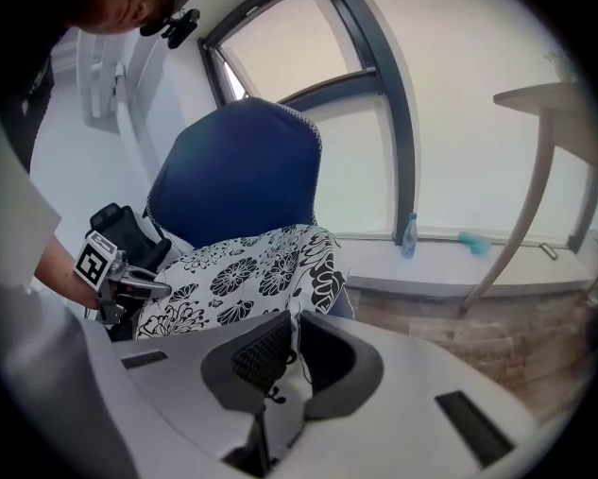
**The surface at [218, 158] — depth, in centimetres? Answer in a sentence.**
From the lens, the surface at [218, 158] is about 26.7 centimetres away.

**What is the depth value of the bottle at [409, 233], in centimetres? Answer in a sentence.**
From the lens, the bottle at [409, 233] is about 54.7 centimetres away.

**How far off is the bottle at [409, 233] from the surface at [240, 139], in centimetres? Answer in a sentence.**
Measured point to point, the surface at [240, 139] and the bottle at [409, 233] are 71.2 centimetres apart.

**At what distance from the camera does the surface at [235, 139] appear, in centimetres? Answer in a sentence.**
The surface at [235, 139] lies at roughly 25.7 centimetres from the camera.

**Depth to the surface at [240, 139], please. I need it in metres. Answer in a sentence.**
From the viewpoint of this photo, the surface at [240, 139] is 0.256 metres away.

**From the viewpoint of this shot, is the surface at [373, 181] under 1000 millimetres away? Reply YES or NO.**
YES

